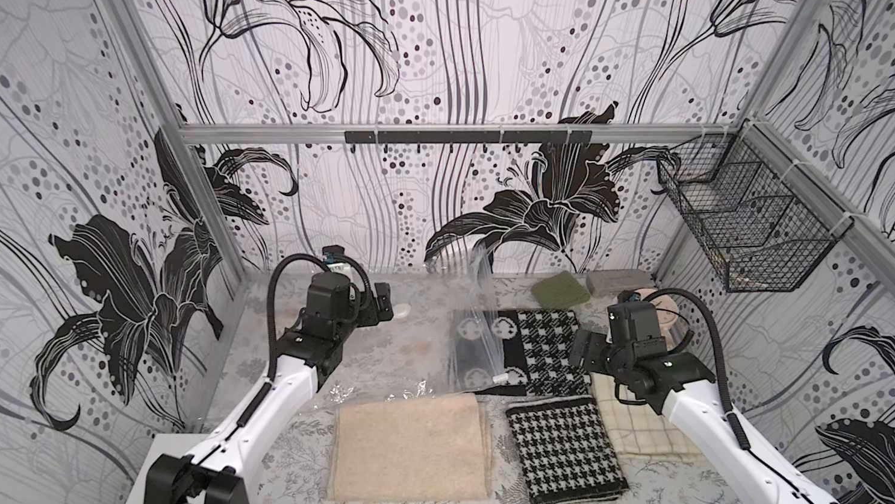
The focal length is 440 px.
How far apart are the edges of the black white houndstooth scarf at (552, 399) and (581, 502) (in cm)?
20.6
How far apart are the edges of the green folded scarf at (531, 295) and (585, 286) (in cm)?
14.5
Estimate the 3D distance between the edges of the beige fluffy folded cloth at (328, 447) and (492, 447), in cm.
33.0
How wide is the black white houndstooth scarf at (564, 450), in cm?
19.2
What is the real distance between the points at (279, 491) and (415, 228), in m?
0.692
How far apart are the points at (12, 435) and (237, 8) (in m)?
0.754
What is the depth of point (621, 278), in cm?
119.4
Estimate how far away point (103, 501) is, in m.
0.759
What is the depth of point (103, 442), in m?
0.754
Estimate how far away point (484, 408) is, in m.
0.958
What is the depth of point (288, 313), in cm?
116.2
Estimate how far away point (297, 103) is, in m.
0.901
